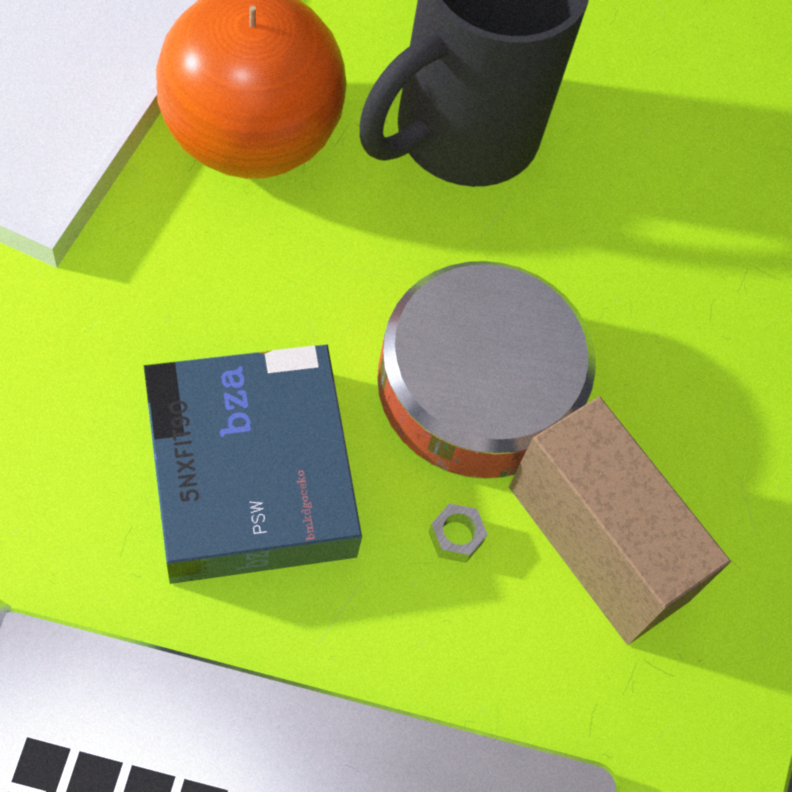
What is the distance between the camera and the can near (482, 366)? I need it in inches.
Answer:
21.0
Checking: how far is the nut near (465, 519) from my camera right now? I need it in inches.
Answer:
21.2
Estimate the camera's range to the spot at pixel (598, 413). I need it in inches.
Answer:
20.1
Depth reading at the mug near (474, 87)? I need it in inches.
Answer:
21.6
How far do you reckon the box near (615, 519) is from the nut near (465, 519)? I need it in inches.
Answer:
2.7
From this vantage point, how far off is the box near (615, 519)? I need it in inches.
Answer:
19.5
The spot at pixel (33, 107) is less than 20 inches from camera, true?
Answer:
no
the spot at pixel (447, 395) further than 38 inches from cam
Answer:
no
